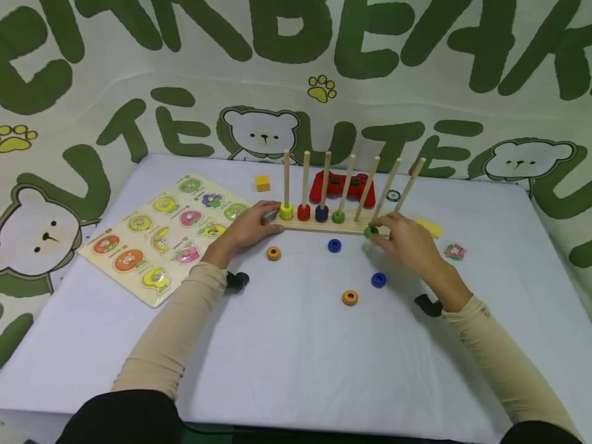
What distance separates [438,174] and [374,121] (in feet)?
0.865

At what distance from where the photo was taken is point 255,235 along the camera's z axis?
54.8 centimetres

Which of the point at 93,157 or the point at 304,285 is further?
the point at 93,157

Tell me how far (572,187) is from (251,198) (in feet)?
2.358

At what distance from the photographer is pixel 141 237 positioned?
60.7 centimetres

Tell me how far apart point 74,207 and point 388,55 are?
67.3cm

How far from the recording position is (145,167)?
0.730m

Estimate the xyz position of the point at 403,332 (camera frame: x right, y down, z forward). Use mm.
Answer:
(192, 218, 495)

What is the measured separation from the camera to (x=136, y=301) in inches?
20.56

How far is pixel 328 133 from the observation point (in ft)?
2.125

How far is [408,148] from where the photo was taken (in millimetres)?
660

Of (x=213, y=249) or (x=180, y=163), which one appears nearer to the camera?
(x=213, y=249)

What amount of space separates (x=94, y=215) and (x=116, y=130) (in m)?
0.204

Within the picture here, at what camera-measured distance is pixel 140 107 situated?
25.32 inches

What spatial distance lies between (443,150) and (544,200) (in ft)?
0.954

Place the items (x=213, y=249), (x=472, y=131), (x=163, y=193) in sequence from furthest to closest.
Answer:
(x=163, y=193)
(x=472, y=131)
(x=213, y=249)

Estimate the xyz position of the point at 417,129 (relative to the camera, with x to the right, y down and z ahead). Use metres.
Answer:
(0.269, -0.228, 0.612)

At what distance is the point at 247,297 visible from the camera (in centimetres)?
53.6

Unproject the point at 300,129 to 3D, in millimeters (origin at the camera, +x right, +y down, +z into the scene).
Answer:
(11, -236, 659)

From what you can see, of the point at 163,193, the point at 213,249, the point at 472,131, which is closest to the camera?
the point at 213,249

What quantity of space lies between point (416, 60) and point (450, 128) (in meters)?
0.192

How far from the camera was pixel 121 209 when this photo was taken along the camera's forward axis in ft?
2.153
